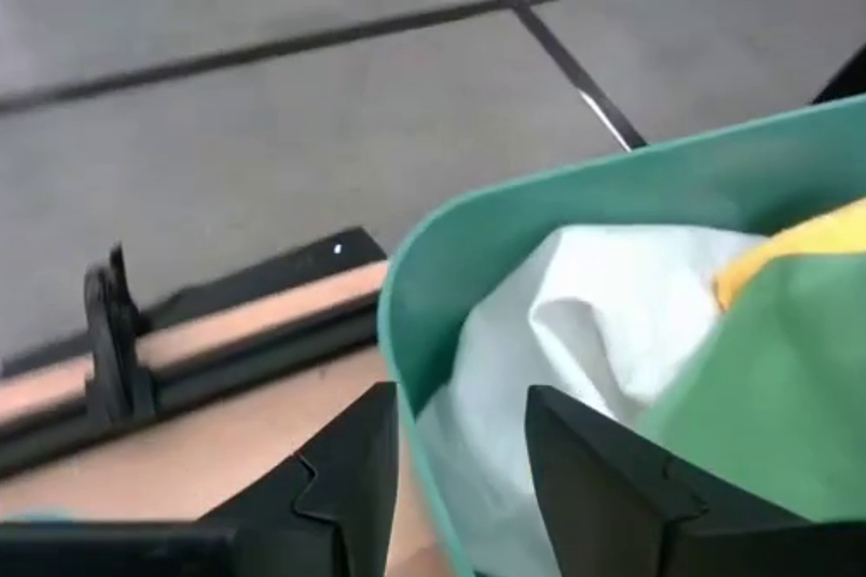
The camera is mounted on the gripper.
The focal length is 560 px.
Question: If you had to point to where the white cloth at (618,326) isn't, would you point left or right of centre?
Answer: left

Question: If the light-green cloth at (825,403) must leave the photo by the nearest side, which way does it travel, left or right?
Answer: right

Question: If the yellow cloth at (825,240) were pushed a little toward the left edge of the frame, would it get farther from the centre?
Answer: no

